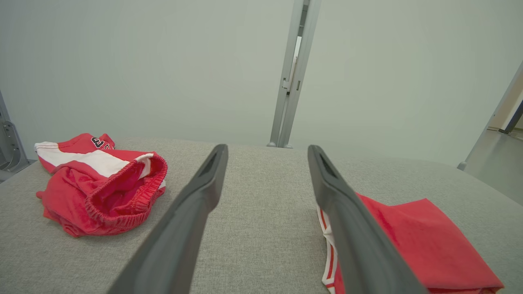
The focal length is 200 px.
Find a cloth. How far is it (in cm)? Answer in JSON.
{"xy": [106, 185], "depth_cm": 21.4}
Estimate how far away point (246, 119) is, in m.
0.784
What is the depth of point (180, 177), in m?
0.337
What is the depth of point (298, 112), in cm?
78.4
